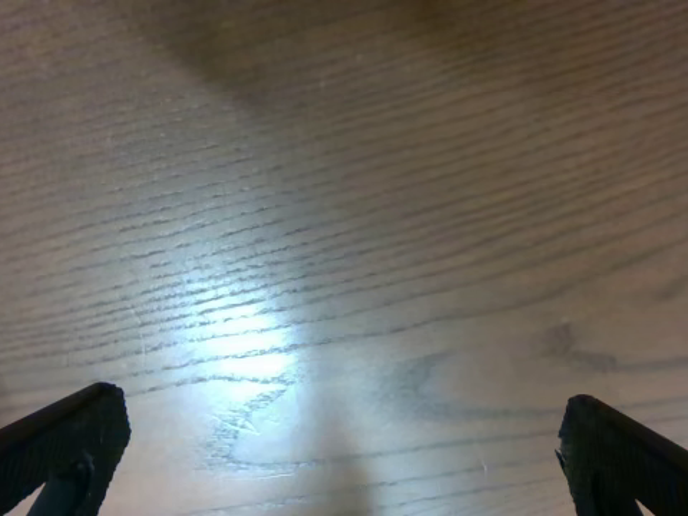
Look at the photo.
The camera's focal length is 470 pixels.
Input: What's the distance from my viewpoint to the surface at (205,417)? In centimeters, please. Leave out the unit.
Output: 21.7
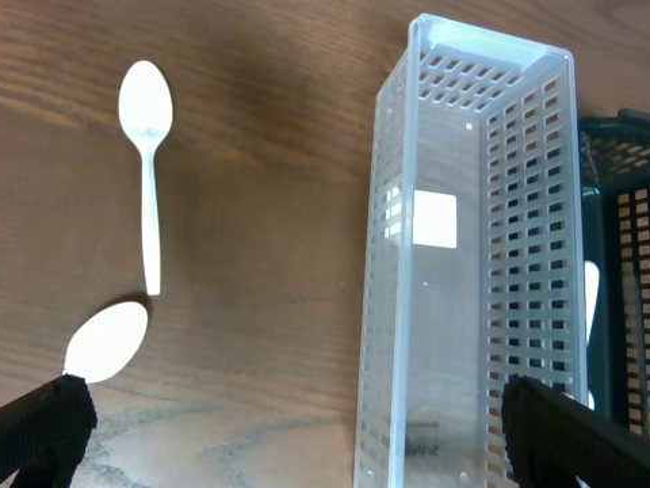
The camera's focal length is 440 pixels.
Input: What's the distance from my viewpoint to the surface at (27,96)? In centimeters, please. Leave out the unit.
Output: 29.7
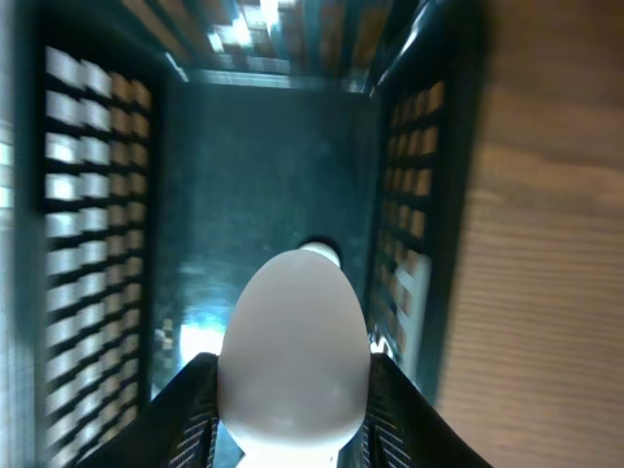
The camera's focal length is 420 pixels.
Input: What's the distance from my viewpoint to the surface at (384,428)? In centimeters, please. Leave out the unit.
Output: 8.0
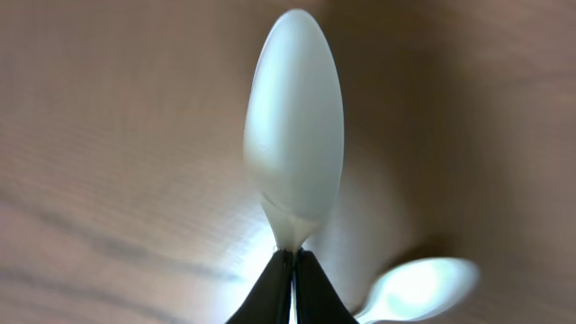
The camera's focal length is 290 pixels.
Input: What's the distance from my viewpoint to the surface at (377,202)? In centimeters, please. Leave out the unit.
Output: 19.7
